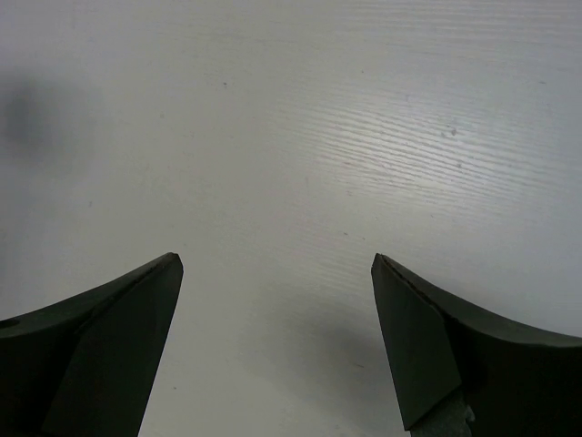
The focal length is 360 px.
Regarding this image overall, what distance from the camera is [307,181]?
27.6cm

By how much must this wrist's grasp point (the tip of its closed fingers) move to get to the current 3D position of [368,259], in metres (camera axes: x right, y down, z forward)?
(0.062, 0.009, 0.109)

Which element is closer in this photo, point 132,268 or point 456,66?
point 456,66

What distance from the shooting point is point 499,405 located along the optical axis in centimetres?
6.3

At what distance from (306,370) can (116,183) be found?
251 mm

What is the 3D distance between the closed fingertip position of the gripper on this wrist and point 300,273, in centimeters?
13.1

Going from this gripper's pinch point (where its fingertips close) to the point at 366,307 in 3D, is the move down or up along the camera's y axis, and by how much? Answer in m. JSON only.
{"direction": "down", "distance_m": 0.044}

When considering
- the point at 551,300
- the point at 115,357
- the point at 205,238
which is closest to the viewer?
the point at 115,357

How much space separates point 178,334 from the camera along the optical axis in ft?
1.052

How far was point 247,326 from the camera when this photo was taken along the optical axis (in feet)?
0.967

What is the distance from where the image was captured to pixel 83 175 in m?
0.367

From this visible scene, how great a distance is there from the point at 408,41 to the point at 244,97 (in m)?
0.133

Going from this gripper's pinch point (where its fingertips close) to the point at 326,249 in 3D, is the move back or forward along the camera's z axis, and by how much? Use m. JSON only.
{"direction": "forward", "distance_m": 0.121}

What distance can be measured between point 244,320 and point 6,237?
12.72 inches

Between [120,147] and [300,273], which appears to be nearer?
[300,273]

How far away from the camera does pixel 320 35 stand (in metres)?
0.273

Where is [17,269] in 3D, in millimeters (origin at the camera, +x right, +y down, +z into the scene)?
(-315, 53, 405)

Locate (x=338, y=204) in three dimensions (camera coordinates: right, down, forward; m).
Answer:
(0.035, -0.015, 0.267)

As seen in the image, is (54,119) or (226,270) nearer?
(226,270)

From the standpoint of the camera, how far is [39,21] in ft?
1.289

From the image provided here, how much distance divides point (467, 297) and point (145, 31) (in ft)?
1.188

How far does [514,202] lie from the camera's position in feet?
0.736

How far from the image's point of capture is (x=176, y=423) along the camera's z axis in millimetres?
321

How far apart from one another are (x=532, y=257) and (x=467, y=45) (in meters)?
0.144

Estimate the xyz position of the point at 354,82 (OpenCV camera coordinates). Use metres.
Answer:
(0.047, -0.105, 0.263)

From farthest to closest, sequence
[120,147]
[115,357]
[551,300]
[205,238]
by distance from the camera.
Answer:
[120,147] → [205,238] → [551,300] → [115,357]

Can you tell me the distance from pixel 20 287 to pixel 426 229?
438mm
